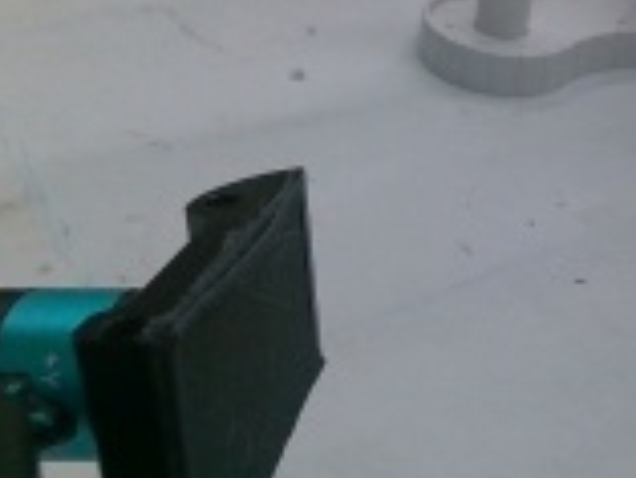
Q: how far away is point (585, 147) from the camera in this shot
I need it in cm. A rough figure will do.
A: 28 cm
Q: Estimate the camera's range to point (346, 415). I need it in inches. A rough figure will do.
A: 8 in
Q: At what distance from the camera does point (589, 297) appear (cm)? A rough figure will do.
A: 22 cm
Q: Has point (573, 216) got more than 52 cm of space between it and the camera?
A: no
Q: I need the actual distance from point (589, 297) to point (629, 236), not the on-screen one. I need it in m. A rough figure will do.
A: 0.03 m
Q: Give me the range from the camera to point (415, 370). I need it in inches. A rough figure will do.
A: 8 in
